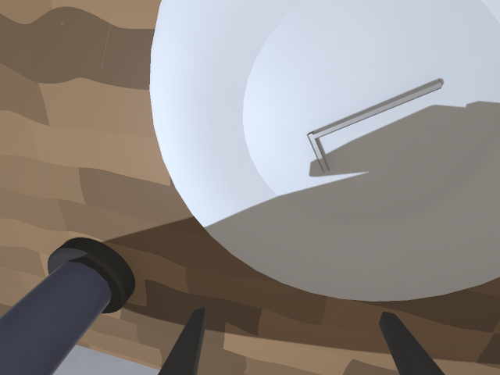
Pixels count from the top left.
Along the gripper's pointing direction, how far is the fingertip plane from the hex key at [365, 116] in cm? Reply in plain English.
Something like 9.2 cm.
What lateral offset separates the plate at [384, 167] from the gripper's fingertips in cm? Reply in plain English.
Probably 6.8 cm right.
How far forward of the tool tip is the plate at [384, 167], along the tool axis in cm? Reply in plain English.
It's 9.2 cm.
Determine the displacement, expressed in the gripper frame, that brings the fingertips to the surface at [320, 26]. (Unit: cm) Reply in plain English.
You'd move 1.9 cm right, 10.4 cm up and 10.4 cm forward.
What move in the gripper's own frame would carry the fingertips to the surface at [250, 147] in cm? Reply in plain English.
The move is 2.0 cm left, 3.1 cm up and 11.0 cm forward.
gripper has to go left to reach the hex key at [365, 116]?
no
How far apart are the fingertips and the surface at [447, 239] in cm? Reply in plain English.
The gap is 13.7 cm.
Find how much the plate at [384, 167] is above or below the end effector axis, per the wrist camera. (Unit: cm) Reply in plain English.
A correction of 2.5 cm up.
